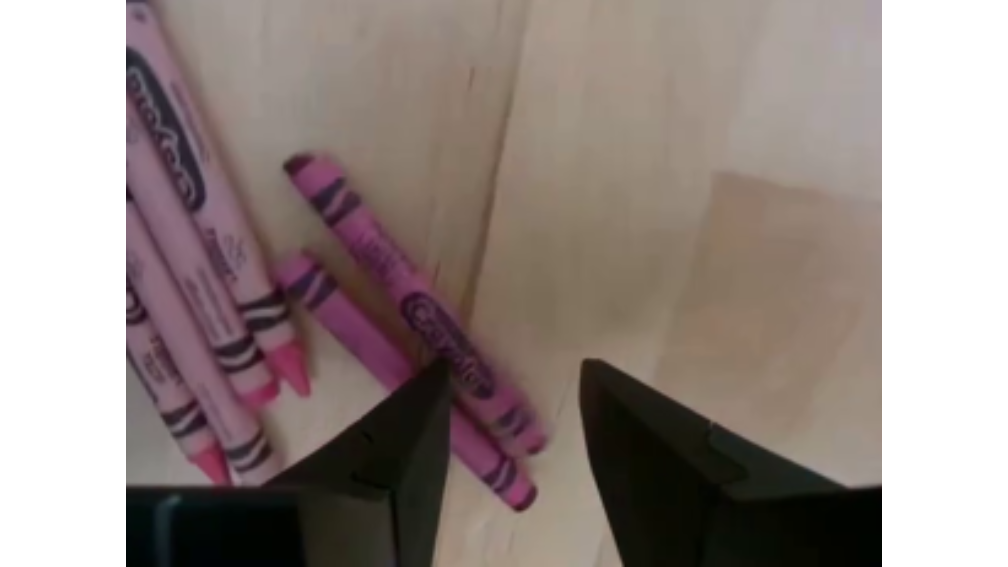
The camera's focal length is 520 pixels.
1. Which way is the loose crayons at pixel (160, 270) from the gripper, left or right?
left
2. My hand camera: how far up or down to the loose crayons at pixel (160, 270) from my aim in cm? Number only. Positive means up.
2.4
